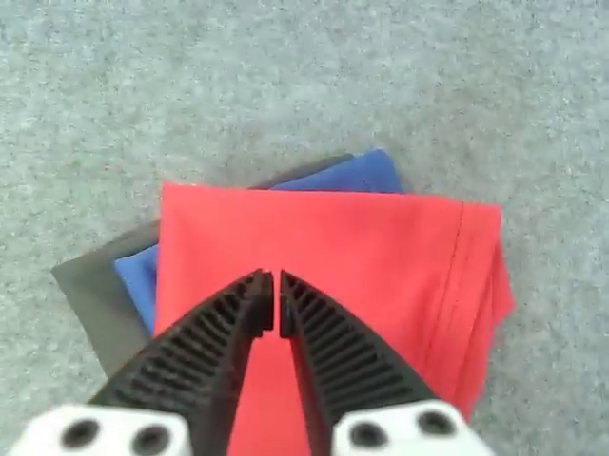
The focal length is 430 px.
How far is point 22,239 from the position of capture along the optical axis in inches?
9.72

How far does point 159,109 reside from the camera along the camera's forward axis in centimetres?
26.3

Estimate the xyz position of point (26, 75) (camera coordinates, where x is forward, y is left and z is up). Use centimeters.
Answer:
(26.0, 16.3, 8.8)

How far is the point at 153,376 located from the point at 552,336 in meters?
0.257

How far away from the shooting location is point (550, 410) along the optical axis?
258mm

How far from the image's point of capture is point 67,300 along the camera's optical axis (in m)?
0.243

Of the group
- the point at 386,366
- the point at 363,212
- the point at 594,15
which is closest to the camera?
the point at 386,366

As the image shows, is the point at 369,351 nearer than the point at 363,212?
Yes

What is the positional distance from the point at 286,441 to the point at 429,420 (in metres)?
0.148

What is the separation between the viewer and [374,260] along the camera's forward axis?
0.216 meters

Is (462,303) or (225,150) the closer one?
(462,303)

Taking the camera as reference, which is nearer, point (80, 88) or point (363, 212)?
point (363, 212)

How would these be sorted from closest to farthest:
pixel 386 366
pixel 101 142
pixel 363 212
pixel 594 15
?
pixel 386 366
pixel 363 212
pixel 101 142
pixel 594 15

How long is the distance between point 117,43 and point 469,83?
0.223 metres

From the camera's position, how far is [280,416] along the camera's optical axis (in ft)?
0.678

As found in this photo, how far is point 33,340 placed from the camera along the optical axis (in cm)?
24.0

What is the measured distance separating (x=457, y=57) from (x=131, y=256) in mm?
235

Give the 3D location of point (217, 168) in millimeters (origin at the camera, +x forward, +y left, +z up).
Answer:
(261, 49, 32)

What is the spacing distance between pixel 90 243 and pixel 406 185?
190mm

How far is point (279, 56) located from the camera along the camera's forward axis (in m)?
0.274

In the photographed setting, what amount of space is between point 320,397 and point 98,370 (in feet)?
0.651

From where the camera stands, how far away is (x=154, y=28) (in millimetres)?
270

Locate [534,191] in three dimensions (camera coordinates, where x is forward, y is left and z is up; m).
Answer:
(0.275, -0.149, 0.020)
